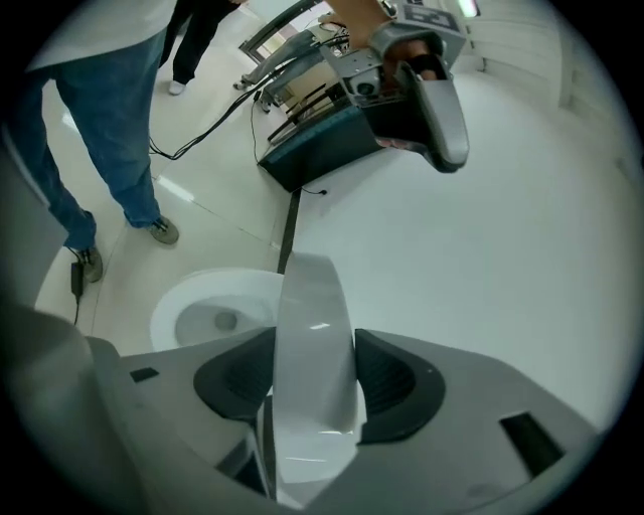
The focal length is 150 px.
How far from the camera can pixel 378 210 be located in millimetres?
792

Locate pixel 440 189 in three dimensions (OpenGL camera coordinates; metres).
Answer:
(0.625, 0.331, -0.616)

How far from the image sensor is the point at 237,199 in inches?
37.28

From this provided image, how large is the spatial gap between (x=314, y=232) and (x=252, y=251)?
0.436m

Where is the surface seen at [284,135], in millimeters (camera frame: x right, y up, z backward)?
(-275, 989, -1055)

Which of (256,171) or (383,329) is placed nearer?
(383,329)

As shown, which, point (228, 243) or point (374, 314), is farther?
point (228, 243)

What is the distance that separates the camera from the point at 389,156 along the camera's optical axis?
0.886 metres

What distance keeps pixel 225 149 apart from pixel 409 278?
4.726 ft

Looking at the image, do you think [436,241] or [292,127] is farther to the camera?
[292,127]

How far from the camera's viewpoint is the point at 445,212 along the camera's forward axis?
0.571 m

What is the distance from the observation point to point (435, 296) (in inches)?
19.24

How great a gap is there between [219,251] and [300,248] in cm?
50.7

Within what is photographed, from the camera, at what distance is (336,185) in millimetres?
1073

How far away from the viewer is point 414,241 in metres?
0.620

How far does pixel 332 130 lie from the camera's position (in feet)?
2.694

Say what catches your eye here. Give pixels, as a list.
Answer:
- toilet lid (311, 302)

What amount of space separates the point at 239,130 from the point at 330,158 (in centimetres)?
87.9
